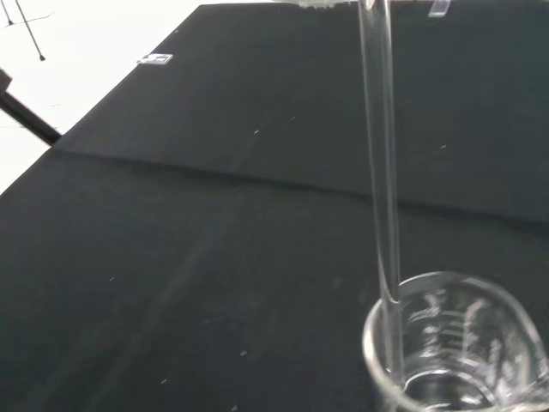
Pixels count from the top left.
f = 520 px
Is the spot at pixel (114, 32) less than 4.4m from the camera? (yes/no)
yes

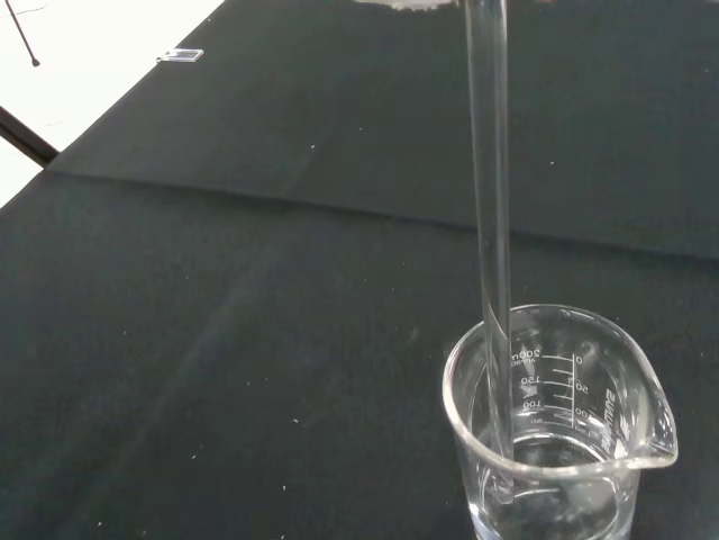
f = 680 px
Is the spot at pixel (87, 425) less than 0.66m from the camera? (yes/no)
yes

